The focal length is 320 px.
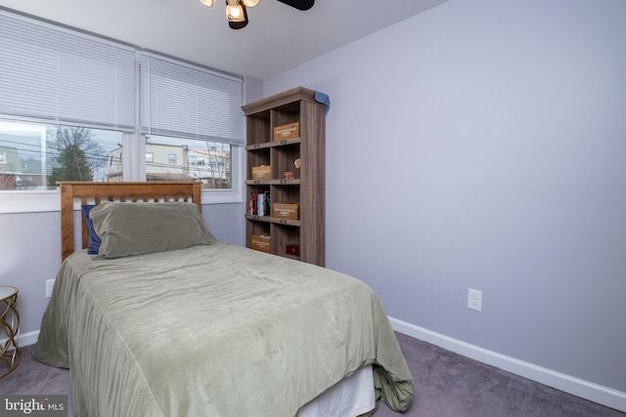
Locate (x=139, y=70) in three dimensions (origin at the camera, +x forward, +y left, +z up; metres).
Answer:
(2.69, 1.46, 1.16)

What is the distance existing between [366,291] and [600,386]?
1.31 meters

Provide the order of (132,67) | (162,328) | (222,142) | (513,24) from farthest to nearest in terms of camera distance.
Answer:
1. (222,142)
2. (132,67)
3. (513,24)
4. (162,328)

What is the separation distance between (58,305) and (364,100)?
101 inches

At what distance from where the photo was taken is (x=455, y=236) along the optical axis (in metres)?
2.12

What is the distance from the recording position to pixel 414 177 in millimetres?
2312

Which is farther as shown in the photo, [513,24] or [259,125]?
[259,125]

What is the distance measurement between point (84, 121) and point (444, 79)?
8.62 ft

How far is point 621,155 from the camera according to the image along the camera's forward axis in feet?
5.05

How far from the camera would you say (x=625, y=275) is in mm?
1541

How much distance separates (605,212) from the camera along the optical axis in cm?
159

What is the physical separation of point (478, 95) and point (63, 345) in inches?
118

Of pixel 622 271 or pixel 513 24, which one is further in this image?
pixel 513 24

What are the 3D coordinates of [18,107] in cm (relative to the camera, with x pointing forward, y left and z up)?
(215, 199, 68)

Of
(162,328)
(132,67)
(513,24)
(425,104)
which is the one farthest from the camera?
(132,67)

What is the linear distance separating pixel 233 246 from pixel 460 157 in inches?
67.2

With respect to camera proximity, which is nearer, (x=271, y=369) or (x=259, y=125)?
(x=271, y=369)

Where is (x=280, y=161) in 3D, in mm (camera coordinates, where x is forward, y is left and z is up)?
(3078, 317, 454)

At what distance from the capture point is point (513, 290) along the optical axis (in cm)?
188

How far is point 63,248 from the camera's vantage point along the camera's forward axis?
7.46 feet

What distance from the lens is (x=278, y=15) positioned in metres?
2.20

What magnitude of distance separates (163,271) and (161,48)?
2.02 meters

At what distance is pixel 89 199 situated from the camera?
2.42 m
